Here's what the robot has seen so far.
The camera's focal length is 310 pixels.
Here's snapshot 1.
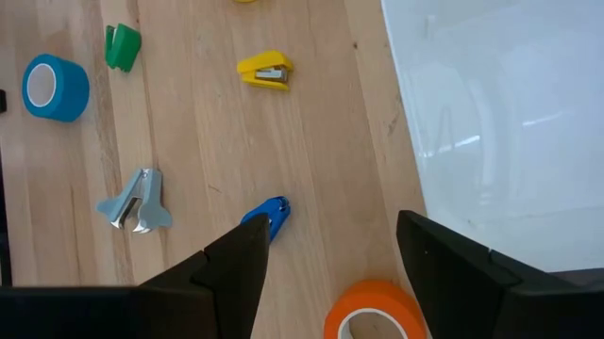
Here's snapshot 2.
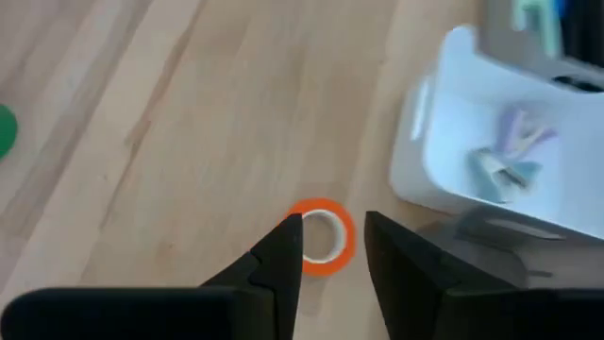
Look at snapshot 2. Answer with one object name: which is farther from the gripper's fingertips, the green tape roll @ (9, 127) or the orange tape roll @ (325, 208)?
The green tape roll
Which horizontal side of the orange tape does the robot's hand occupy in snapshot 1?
Left
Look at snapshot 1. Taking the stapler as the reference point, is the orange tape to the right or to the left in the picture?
Right
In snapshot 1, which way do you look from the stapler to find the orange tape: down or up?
Down
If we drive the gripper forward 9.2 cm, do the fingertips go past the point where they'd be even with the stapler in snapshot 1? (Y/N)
N
